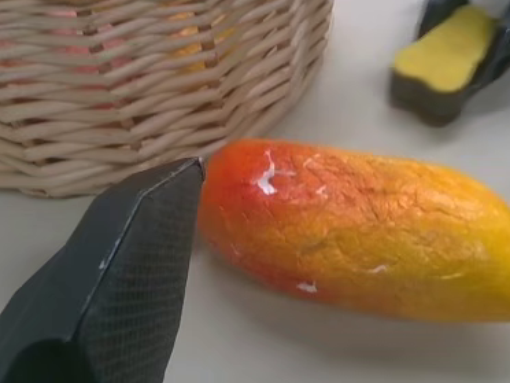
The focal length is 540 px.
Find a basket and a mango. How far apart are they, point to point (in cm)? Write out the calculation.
Basket: at (50, 85), depth ≈ 17.2 cm
Mango: at (351, 229), depth ≈ 15.8 cm
Offset in the image plane ≈ 10.5 cm
Depth offset = 17.2 − 15.8 = 1.4 cm
Total distance = √(offset in the image plane² + depth offset²) = √(10.5² + 1.4²) = 10.6 cm
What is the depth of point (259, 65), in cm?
19.6
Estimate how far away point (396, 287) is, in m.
0.154
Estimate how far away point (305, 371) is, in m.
0.173
